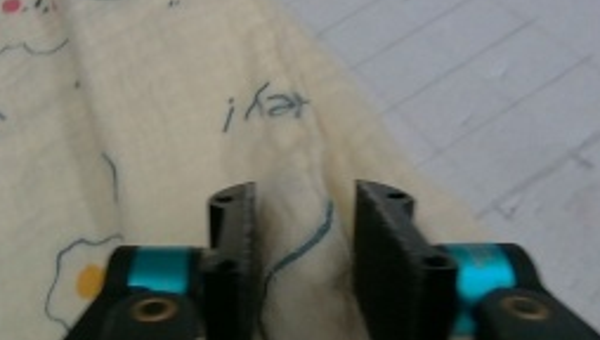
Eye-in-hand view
Question: Find the distance between pixel (147, 199) and the cloth at (46, 102).
Answer: 7.2 cm

Question: Give me the depth of the cloth at (46, 102).
Answer: 17.6 cm

Question: Quick one: pixel (466, 10) nearer the lens than pixel (147, 199)? (yes/no)
Answer: no

Question: How far does the camera sit from pixel (475, 194)?
Answer: 13.1 cm

Question: Of pixel (527, 289) and pixel (83, 119), which one is farther from the camera?
Answer: pixel (83, 119)

Question: I'd like the distance from the camera to pixel (249, 303).
Answer: 7.7 cm

Question: how far away is pixel (168, 166) from the camera in this shot
Answer: 14.2 cm

